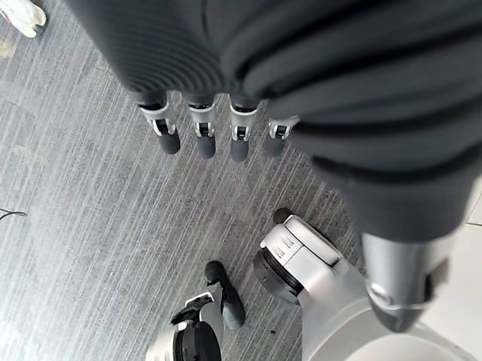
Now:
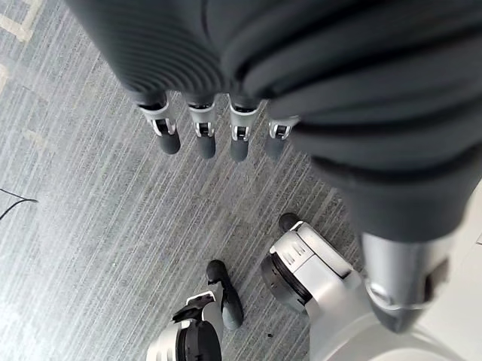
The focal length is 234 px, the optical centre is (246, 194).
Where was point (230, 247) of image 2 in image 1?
[227, 246]
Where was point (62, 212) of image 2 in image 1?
[56, 225]
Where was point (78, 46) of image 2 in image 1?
[62, 58]
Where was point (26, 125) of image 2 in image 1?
[15, 141]
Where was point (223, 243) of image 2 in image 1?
[219, 243]
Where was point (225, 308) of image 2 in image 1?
[226, 308]
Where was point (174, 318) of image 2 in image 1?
[172, 321]
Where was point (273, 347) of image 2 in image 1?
[276, 343]
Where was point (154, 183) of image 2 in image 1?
[147, 189]
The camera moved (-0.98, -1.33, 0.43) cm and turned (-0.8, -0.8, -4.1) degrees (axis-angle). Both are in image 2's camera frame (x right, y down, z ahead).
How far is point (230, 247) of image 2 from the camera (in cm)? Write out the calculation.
In image 1: (227, 246)
Lens distortion: small
With the camera's turn undone = (227, 246) rotated by (0.8, 0.8, 4.1) degrees = (227, 241)
Parallax in y = 241 − 247 = -6 px, too small to triangulate
Estimated depth ≈ 64.7 cm
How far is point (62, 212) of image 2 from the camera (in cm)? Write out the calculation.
In image 1: (56, 225)
Lens distortion: small
With the camera's turn undone = (56, 225) rotated by (0.8, 0.8, 4.1) degrees = (60, 208)
Parallax in y = 208 − 212 = -4 px, too small to triangulate
Estimated depth ≈ 74.4 cm
